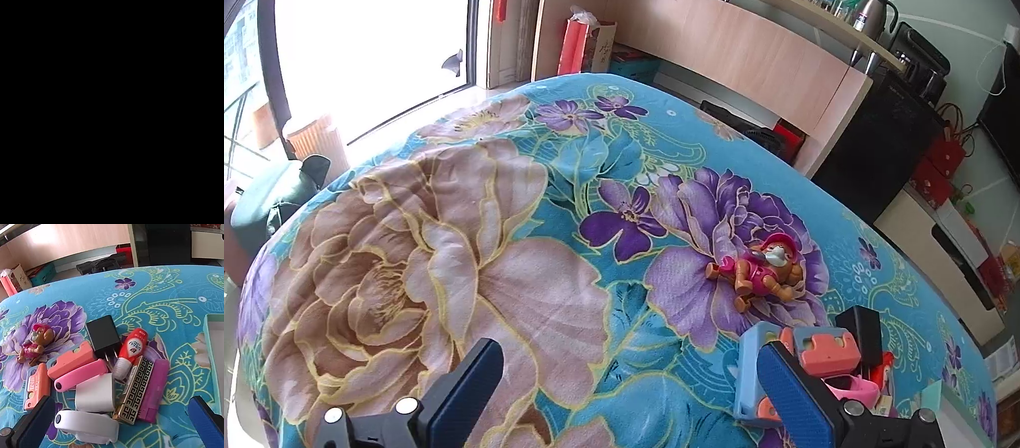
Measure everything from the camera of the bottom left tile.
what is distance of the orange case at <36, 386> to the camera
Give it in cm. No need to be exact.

19 cm.

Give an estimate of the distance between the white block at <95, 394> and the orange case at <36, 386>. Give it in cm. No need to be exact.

8 cm.

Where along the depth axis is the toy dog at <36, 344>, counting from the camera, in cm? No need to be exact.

24 cm.

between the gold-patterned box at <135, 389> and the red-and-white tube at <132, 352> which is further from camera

The red-and-white tube.

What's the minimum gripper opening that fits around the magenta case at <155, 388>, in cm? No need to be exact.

2 cm.

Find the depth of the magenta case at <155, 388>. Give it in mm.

178 mm.

